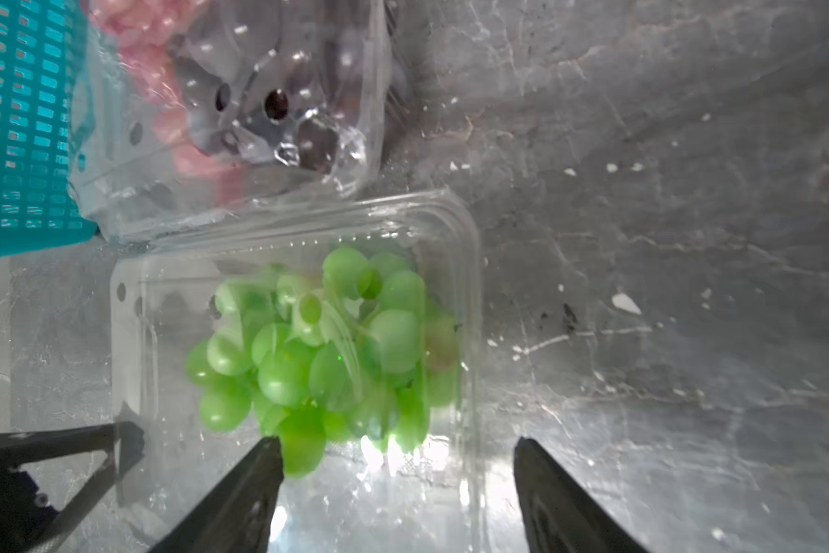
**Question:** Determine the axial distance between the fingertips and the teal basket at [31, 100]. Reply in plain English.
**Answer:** Depth-wise, along the approach, the teal basket at [31, 100] lies in front of the fingers by 19.4 cm.

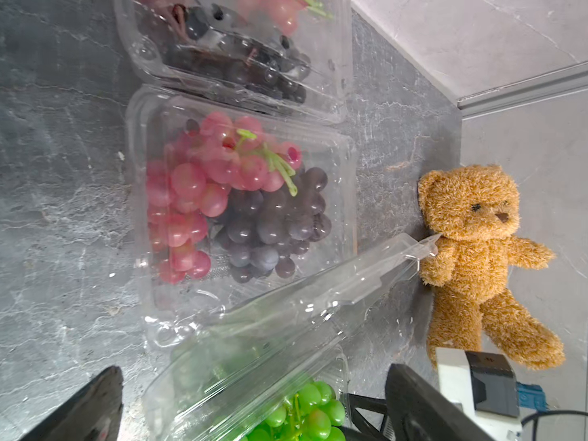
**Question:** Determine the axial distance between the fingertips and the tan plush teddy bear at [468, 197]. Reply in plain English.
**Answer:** Depth-wise, along the approach, the tan plush teddy bear at [468, 197] lies in front of the fingers by 31.1 cm.

